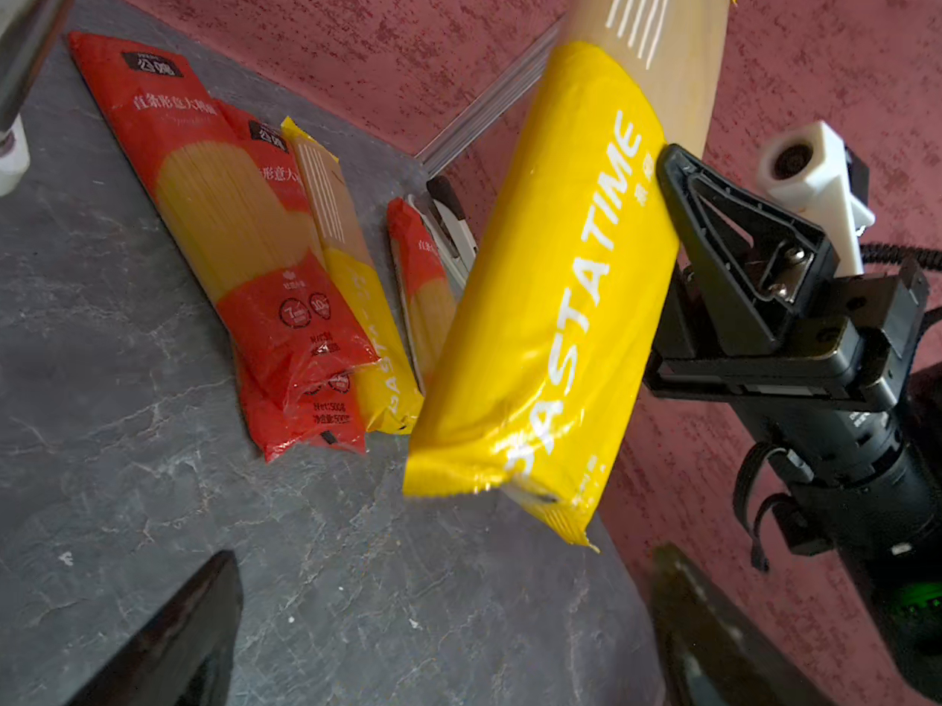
Measured from the fingertips in the gripper frame, the red spaghetti pack at <214, 164> lies 0.158 m to the left, 0.001 m up and 0.295 m forward.
